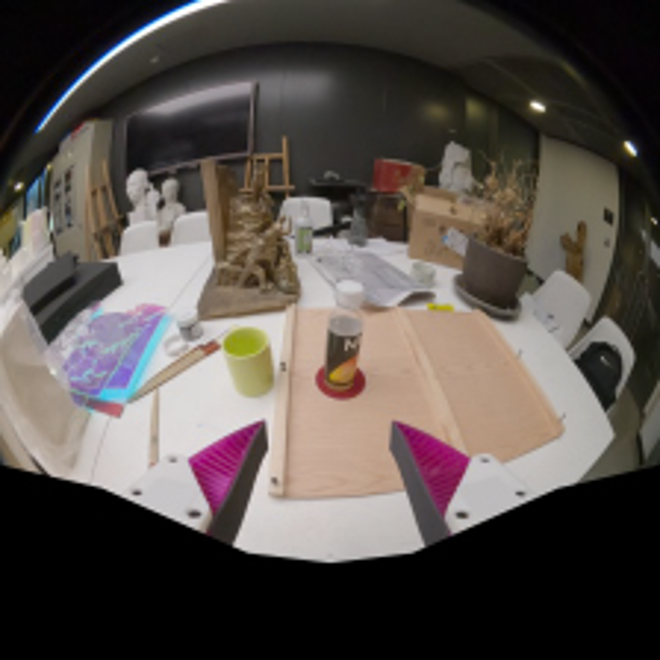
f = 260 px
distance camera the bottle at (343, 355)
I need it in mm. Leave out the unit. 399
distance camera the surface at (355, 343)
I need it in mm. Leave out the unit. 391
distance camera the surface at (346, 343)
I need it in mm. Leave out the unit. 387
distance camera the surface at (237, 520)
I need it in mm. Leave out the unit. 78
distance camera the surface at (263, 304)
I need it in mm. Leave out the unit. 608
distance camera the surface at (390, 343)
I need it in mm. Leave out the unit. 561
